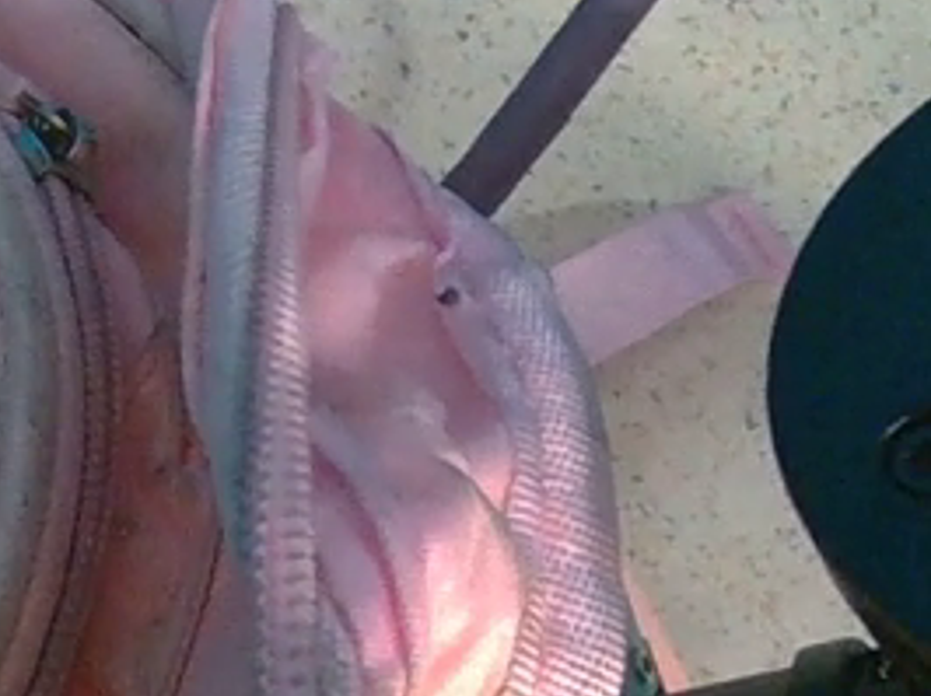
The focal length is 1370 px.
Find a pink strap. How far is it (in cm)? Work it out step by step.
Pixel: (631, 285)
Edge pixels: (647, 219), (692, 310)
Size in the image = √((692 - 647)² + (310 - 219)²) = 102 px
Actual size ≈ 2.7 cm
Distance from the camera = focal length × actual size / size in the image = 1370 × 2.7 / 102 = 36.3 cm
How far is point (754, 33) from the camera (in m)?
0.394
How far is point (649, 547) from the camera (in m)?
0.344
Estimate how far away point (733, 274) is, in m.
0.367
